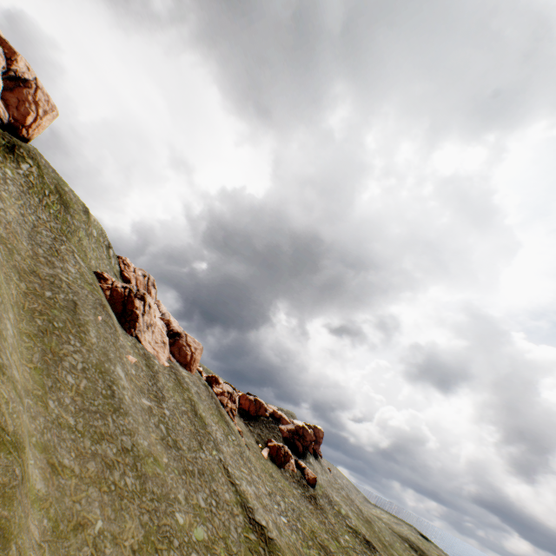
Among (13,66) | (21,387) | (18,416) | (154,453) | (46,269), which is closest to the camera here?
(18,416)

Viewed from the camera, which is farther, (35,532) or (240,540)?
(240,540)

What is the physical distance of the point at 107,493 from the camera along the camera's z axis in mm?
19031

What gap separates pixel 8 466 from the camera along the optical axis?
12.0 meters

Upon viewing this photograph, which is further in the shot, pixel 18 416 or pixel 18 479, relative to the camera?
pixel 18 416

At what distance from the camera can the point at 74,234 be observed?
144 feet

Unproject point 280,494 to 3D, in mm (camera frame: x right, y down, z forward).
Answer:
(370, 36938, 47375)

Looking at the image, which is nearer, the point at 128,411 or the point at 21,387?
the point at 21,387

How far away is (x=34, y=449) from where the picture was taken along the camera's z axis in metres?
15.3

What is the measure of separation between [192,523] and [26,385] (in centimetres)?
1830

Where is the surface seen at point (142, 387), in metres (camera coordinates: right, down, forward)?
(-16.67, 13.46, 34.31)

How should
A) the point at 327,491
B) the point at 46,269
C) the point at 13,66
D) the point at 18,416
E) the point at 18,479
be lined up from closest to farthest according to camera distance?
1. the point at 18,479
2. the point at 18,416
3. the point at 46,269
4. the point at 13,66
5. the point at 327,491

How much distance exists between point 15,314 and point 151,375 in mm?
20192

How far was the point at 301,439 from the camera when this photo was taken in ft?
227

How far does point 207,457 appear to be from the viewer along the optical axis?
3434 centimetres

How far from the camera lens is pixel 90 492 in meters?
17.9

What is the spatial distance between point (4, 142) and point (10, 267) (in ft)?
83.3

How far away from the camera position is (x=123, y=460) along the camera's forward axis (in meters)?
22.3

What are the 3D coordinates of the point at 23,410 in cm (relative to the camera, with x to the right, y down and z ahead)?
(-1348, 700, 1470)

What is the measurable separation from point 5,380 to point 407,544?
10310 cm

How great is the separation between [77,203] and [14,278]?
32.6 m

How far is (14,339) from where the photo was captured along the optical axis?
60.2 feet

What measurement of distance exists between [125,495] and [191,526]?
25.3 feet
